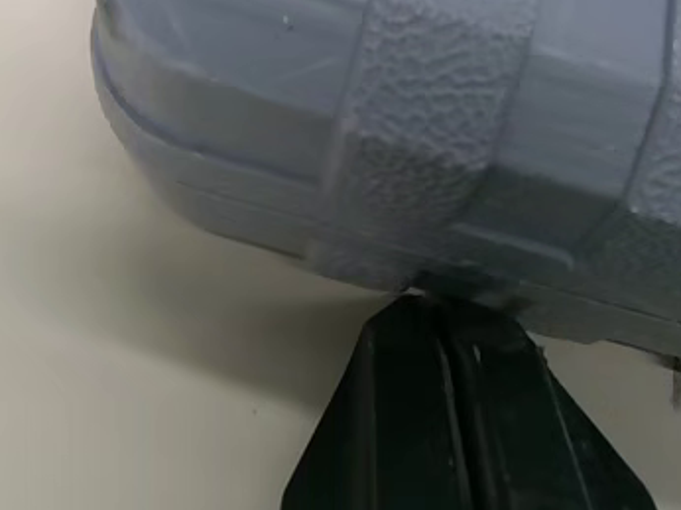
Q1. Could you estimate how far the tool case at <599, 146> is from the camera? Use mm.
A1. 57 millimetres

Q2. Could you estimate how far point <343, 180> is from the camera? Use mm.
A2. 65 millimetres

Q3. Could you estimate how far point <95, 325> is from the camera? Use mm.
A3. 94 millimetres

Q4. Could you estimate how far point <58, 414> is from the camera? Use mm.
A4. 91 millimetres

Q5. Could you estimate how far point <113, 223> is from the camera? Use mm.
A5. 97 millimetres

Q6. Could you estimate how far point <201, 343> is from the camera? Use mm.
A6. 94 millimetres

